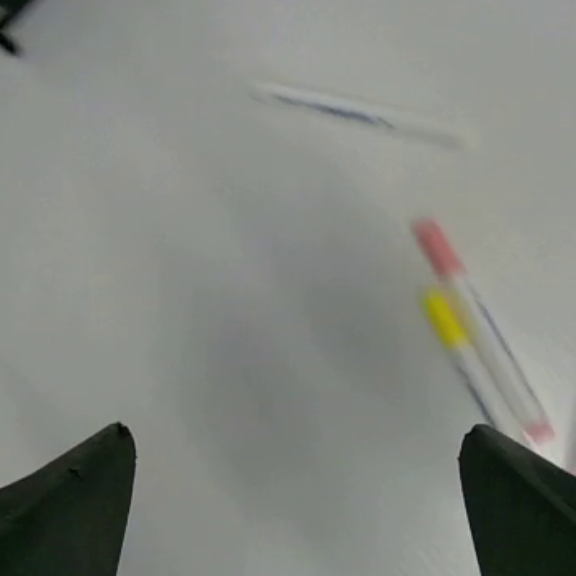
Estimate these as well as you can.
To blur out the yellow marker located at 441,313 for privacy, which half of the image should I blur, left or right? Answer: Right.
In an image editor, if I drag the pink marker located at 449,267 horizontally until it overlaps the gripper, which direction, left or right, do I drag? Answer: Left.
Which way, right or left, should a helper shove the pink marker located at 449,267, as seen by the camera, so the gap between it and the gripper shrinks? Answer: Left.
